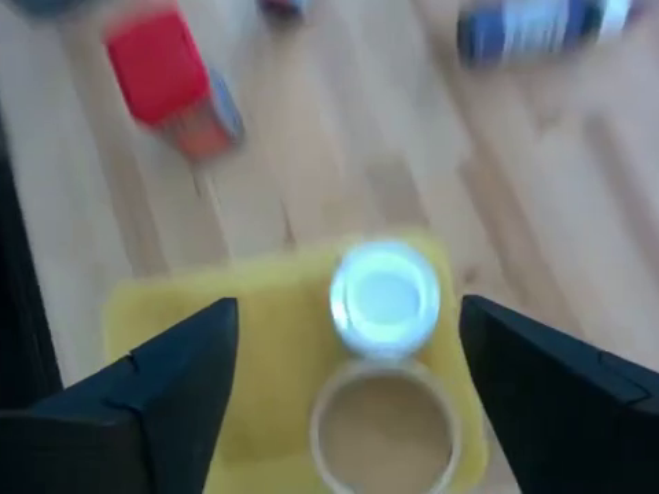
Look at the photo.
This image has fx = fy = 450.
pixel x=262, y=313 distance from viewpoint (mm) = 295
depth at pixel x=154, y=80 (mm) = 236
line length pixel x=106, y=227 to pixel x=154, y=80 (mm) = 126
